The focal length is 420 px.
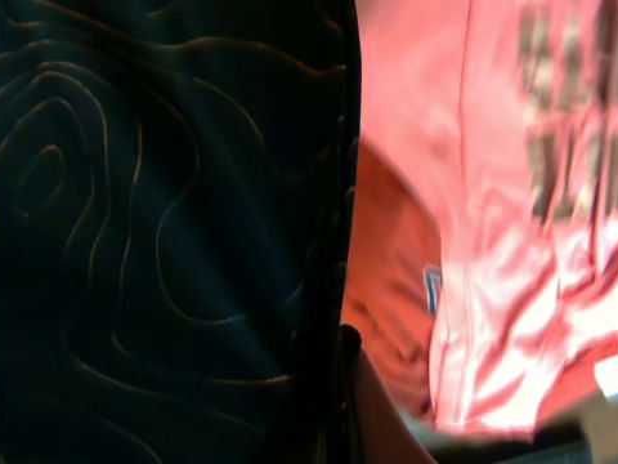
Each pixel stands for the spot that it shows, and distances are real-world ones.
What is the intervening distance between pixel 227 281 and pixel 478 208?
0.17 m

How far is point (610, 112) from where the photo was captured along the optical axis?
25.7cm

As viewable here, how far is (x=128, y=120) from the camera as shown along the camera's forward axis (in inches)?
9.64

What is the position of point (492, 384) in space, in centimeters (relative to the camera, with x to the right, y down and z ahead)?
(14.9, 12.4, 33.0)

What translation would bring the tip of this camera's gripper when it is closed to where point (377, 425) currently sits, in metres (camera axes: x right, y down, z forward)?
(0.005, -0.005, -0.031)

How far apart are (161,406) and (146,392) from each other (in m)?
0.01

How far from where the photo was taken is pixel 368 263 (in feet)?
0.91

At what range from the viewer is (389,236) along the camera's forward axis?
27.4 centimetres

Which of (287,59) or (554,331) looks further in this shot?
(554,331)

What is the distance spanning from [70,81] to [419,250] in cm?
23.7

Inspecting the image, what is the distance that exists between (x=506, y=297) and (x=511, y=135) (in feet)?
0.40

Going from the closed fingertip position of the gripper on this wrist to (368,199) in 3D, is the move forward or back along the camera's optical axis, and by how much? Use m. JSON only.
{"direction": "forward", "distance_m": 0.169}

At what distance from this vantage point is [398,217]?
0.27 m

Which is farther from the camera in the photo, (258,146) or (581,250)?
(581,250)

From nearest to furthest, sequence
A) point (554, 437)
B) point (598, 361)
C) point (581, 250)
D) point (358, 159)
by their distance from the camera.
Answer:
point (358, 159), point (581, 250), point (598, 361), point (554, 437)

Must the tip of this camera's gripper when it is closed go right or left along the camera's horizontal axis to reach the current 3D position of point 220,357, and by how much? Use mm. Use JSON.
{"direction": "left", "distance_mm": 63}

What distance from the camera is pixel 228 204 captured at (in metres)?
0.25

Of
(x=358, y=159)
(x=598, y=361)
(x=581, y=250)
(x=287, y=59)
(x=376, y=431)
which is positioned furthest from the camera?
(x=598, y=361)

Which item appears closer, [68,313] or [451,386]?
[68,313]

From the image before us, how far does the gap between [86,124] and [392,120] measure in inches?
7.07

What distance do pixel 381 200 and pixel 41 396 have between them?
261mm

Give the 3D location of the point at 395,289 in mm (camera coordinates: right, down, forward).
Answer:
(61, 40, 289)

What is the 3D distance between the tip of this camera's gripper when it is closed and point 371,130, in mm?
193

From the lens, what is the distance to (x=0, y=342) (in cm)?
28.0

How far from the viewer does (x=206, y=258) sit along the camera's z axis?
26.3 centimetres

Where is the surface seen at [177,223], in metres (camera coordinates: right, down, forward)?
(-0.080, -0.005, 0.261)

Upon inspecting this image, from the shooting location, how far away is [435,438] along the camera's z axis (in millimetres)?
352
